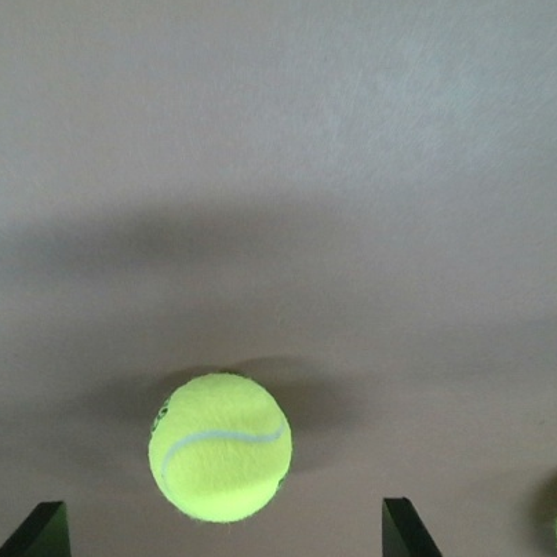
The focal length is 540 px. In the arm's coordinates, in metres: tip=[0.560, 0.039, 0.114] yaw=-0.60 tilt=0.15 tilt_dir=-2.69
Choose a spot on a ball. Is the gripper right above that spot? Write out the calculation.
Ball: at (219, 451)
Where the gripper would land: (249, 401)
Error right in the picture ≈ -0.011 m
Error up in the picture ≈ -0.015 m
Picture right, in the arm's axes = (cos(yaw), sin(yaw)) = (cos(-0.60), sin(-0.60)) = (0.825, -0.565)
Picture up, in the arm's axes = (-sin(yaw), cos(yaw)) = (0.565, 0.825)
Move = error right × picture right + error up × picture up = -0.011 × (0.825, -0.565) + (-0.015) × (0.565, 0.825) = (-0.018, -0.006) m
New position = tip + move = (0.560, 0.039) + (-0.018, -0.006) = (0.542, 0.033) m
Length of the move = √((-0.018)² + (-0.006)²) = 0.019 m
Lined up (within 0.02 m)? 0.019 < 0.02, so yes
